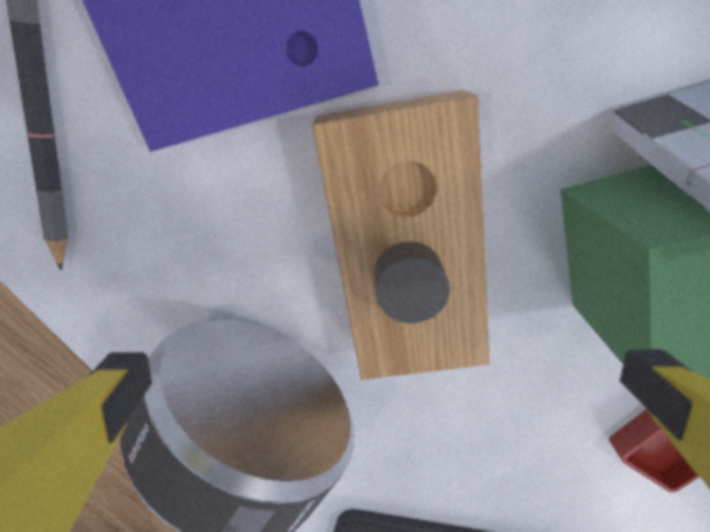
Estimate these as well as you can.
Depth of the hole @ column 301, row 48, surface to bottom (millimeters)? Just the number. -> 6
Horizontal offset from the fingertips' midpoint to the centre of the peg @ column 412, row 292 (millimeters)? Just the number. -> 19
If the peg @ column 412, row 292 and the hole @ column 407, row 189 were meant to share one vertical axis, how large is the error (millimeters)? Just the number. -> 32
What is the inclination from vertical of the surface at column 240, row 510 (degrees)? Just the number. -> 83
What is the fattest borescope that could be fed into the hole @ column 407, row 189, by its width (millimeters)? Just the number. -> 20
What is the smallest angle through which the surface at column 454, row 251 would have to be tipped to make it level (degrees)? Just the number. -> 0
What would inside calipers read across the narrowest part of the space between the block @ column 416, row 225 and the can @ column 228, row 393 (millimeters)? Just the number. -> 10
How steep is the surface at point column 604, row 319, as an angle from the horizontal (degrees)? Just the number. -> 90
